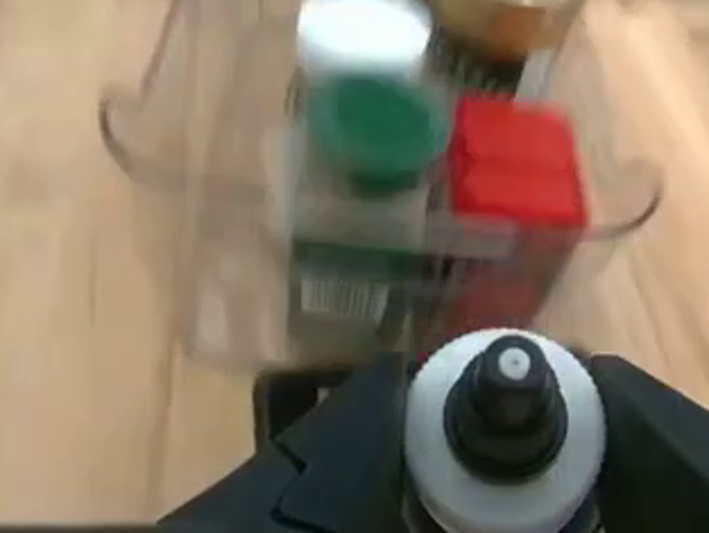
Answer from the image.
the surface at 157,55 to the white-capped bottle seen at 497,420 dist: 35.7 cm
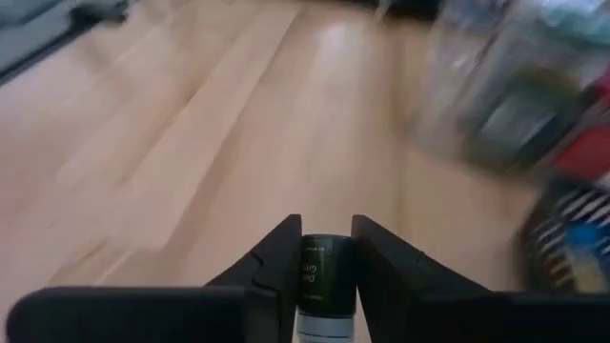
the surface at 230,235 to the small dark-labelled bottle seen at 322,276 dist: 10.6 cm
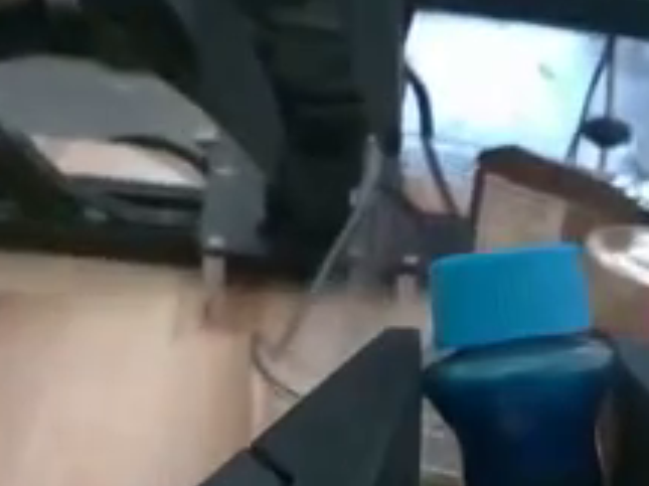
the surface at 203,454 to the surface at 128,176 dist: 29.7 cm
